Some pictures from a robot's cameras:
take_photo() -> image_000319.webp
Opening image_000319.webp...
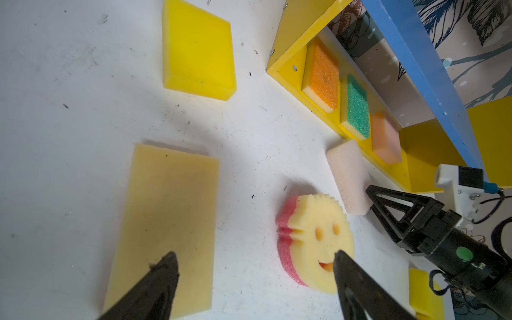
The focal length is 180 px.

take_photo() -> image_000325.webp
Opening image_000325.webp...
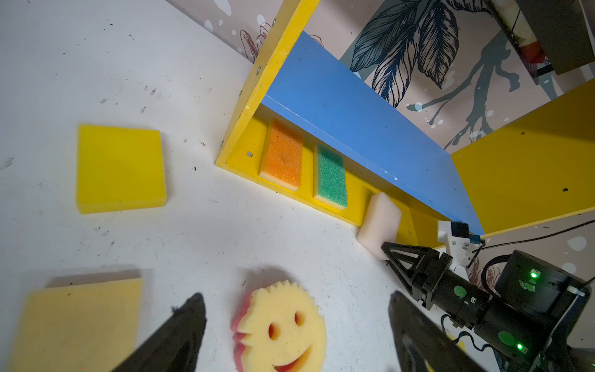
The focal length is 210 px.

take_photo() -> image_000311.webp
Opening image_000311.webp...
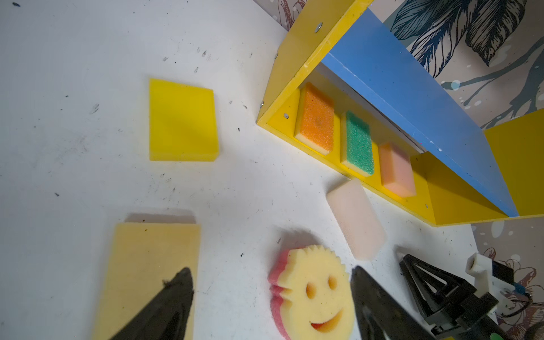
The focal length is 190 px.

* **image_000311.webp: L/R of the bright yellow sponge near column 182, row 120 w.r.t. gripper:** left
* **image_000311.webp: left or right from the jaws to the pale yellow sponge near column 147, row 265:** left
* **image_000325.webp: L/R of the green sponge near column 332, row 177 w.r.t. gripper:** right
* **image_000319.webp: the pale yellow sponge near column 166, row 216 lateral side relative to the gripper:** left
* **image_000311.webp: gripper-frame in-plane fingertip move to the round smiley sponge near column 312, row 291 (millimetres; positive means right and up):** (49, -129)
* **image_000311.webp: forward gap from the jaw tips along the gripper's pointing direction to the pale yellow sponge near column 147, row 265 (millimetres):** 49
